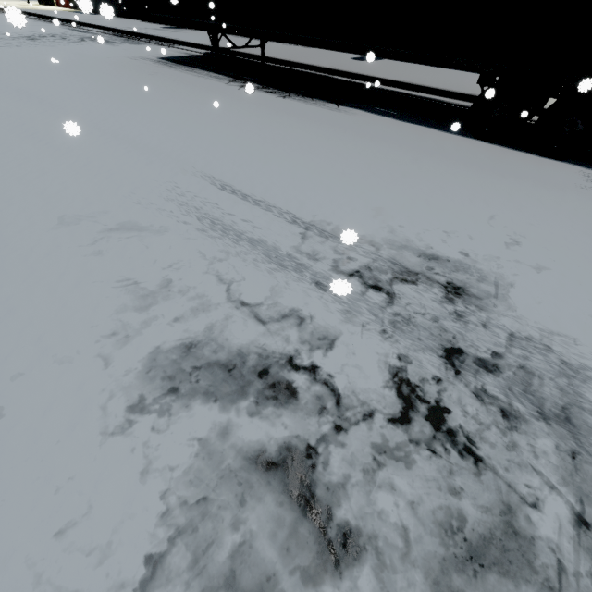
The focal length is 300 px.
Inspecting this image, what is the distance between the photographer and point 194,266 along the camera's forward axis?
2.98 meters

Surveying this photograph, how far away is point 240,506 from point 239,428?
0.42 metres

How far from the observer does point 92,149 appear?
4.99 m

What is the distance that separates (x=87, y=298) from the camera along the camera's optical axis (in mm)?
2613

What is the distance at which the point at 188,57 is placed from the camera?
12242mm

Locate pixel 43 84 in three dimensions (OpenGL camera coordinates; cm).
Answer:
(-674, 565, -791)

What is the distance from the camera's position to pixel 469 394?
2.14 m

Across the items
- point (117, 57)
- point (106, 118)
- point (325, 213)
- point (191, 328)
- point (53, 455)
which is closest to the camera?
point (53, 455)

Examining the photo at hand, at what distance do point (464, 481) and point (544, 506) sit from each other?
44 cm

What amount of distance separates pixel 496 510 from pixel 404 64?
51.1ft

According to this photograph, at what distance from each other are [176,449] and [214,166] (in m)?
4.20

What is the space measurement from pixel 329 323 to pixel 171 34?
799 inches

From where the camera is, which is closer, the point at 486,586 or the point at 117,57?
the point at 486,586

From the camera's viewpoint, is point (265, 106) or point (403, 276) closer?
point (403, 276)

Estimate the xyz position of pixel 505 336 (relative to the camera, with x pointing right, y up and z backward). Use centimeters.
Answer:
(181, -35, -255)

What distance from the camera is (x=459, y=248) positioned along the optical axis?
3455 millimetres

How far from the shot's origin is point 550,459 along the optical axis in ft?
6.15

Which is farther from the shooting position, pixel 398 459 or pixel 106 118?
pixel 106 118

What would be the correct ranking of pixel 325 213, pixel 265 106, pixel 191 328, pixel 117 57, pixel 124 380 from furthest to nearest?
pixel 117 57 → pixel 265 106 → pixel 325 213 → pixel 191 328 → pixel 124 380

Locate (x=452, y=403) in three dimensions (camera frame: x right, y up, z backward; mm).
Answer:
(1113, -765, -2102)

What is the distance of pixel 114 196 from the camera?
3898mm

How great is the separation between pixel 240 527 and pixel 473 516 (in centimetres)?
127

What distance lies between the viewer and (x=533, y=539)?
5.16 feet
